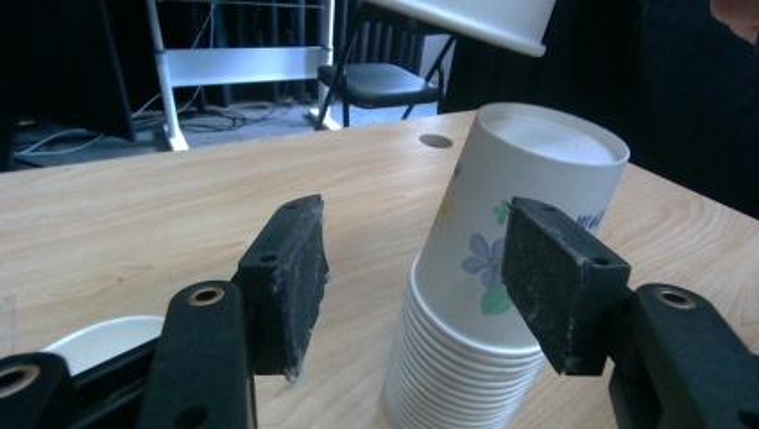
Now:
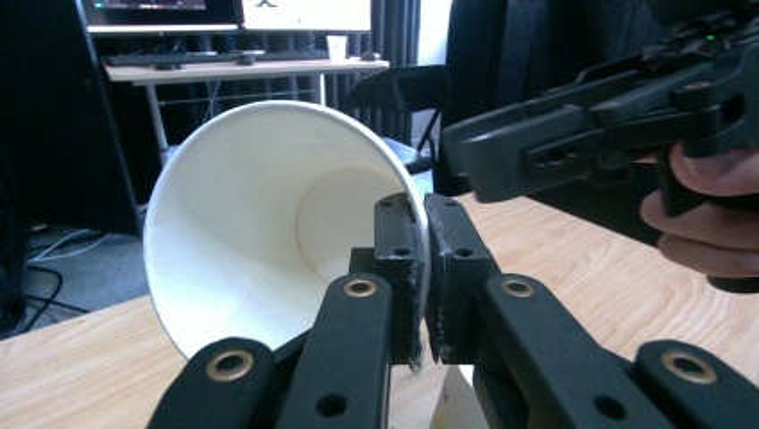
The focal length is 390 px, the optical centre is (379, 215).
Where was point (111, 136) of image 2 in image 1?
[103, 27]
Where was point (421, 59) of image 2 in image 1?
out of view
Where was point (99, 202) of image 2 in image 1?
[89, 100]
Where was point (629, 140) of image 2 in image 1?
moved
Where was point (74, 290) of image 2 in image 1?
hidden
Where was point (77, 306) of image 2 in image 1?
hidden
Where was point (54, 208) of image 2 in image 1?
[42, 102]
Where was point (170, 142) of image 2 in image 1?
[167, 44]
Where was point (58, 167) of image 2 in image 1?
[45, 56]
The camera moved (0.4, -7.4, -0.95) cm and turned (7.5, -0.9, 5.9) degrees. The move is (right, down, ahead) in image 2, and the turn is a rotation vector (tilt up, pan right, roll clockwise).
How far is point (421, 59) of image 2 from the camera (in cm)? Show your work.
In image 1: out of view, so can't triangulate
Depth by eye ≈ 242.7 cm
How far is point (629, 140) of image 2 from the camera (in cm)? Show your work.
In image 1: it moved, so can't triangulate
Depth by eye ≈ 12.0 cm
